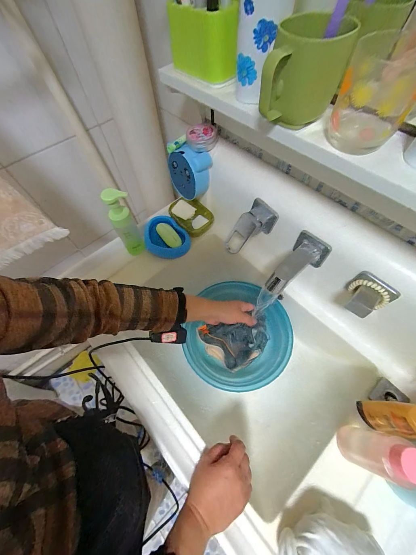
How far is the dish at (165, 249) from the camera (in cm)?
58.7
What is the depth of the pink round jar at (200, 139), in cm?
49.6
